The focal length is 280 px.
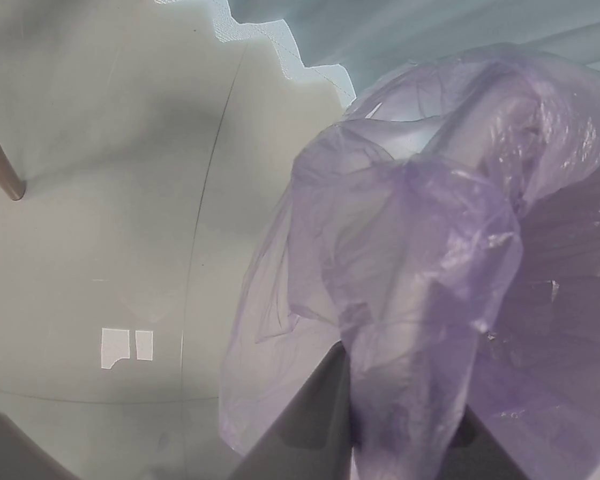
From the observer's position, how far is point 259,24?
57.6cm

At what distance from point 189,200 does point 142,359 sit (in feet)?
0.942

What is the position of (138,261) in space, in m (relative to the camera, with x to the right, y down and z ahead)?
(-0.269, 0.040, 0.451)

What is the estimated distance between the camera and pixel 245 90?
22.91 inches

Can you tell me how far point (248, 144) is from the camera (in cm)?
58.8

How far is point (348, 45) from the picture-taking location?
0.575 meters

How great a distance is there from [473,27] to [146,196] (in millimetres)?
739

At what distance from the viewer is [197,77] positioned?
505 mm

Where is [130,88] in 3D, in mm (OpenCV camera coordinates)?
(-313, -248, 425)

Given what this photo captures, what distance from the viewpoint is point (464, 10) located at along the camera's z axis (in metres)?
0.363

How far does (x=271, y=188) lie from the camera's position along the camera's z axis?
24.52 inches

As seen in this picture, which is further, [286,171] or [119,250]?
[286,171]

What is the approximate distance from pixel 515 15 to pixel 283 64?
583 mm

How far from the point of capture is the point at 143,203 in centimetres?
44.9

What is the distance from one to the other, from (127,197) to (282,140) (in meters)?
0.364

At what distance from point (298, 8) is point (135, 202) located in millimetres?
511

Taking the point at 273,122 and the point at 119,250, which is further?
the point at 273,122

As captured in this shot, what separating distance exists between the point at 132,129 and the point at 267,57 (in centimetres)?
38.9

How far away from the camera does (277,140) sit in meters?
0.639

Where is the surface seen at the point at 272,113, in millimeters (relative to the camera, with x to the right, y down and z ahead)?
(-76, -298, 631)
